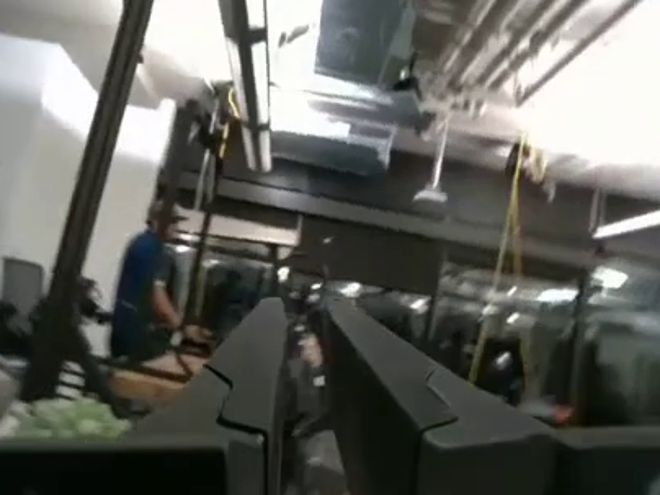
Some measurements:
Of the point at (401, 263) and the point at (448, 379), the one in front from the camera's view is the point at (448, 379).
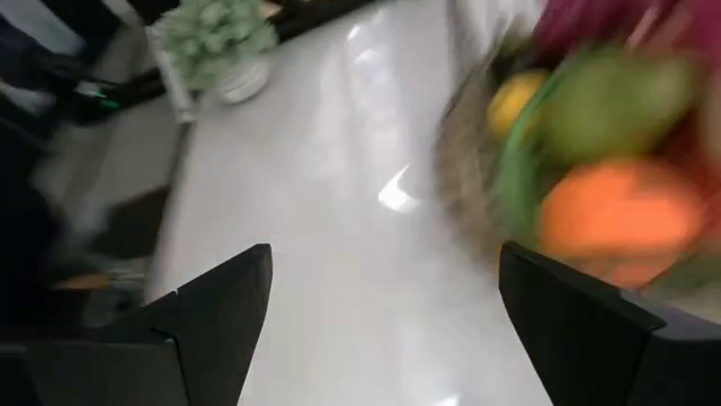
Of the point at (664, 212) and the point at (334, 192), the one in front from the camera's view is the point at (664, 212).
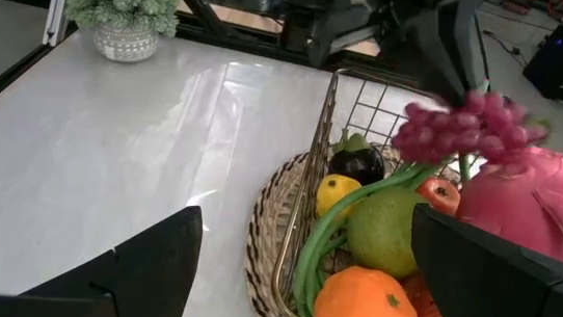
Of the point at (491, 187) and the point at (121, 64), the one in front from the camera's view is the point at (491, 187).
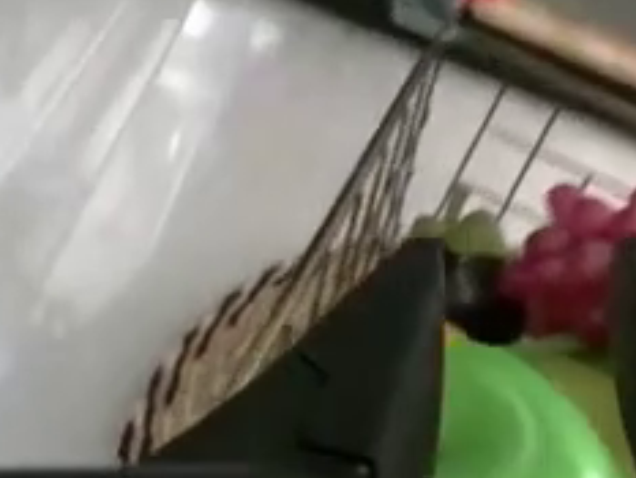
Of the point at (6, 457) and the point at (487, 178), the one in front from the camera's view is the point at (6, 457).
